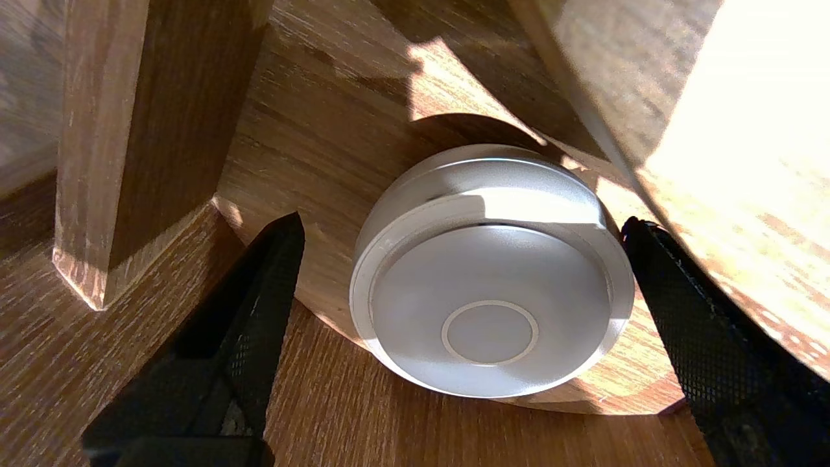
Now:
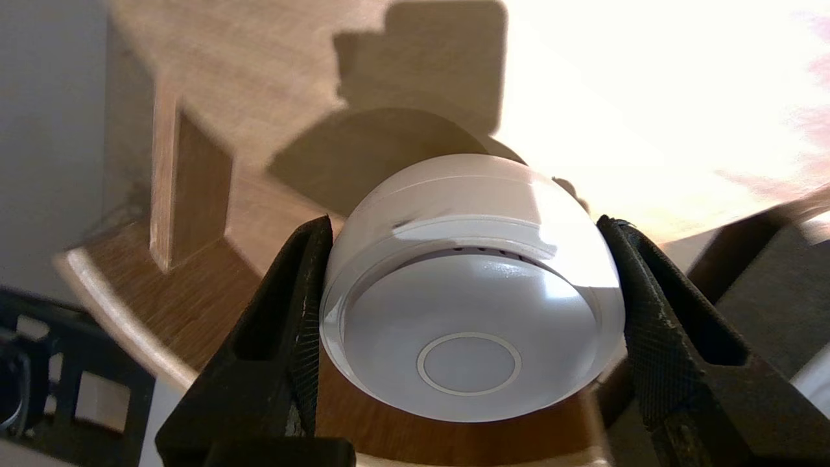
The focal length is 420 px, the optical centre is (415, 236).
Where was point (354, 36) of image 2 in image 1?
out of view
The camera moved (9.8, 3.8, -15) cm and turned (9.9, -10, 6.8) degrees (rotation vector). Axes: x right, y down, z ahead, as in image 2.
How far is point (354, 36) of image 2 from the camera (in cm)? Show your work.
Match in image 1: out of view, so can't triangulate
Depth by eye ≈ 16.7 cm
